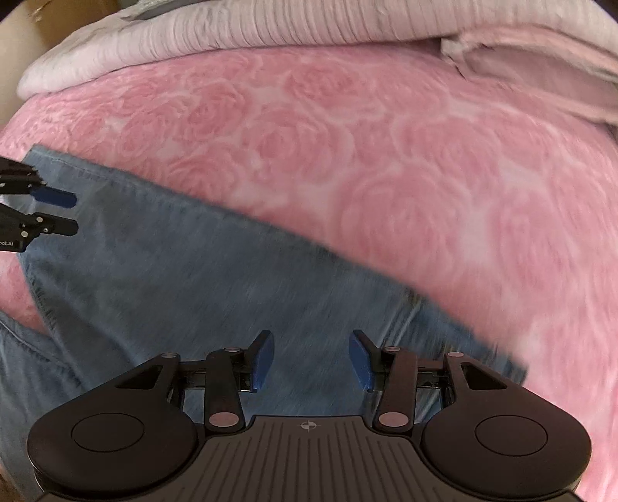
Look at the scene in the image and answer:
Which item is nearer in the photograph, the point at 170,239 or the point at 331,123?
the point at 170,239

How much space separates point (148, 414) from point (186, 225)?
0.229 metres

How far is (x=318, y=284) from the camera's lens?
0.716 feet

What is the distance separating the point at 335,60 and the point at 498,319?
0.448m

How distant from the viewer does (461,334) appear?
0.630ft

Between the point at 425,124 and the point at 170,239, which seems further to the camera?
the point at 425,124

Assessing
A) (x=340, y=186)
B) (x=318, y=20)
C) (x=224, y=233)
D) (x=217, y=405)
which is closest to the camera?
(x=217, y=405)

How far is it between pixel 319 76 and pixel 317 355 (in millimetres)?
401

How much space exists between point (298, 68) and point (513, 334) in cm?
47.2

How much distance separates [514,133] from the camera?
312 millimetres

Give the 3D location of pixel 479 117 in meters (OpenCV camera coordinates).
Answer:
(0.255, -0.222, 0.328)

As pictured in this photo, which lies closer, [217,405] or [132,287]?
[217,405]

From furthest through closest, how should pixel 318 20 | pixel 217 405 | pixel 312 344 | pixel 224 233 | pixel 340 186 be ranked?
pixel 318 20
pixel 340 186
pixel 224 233
pixel 312 344
pixel 217 405

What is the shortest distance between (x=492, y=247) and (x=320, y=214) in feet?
0.597

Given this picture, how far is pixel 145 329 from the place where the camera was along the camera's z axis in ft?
0.683

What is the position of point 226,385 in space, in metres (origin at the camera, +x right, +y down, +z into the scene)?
(-0.022, 0.032, 0.073)

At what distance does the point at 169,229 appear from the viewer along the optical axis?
0.257 meters

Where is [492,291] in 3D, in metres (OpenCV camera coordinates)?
(0.176, 0.021, 0.234)

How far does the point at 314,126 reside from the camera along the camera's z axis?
333 millimetres

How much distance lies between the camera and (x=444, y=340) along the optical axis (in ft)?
0.624

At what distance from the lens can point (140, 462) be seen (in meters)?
0.040

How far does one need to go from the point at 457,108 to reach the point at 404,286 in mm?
311

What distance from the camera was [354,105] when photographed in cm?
34.5
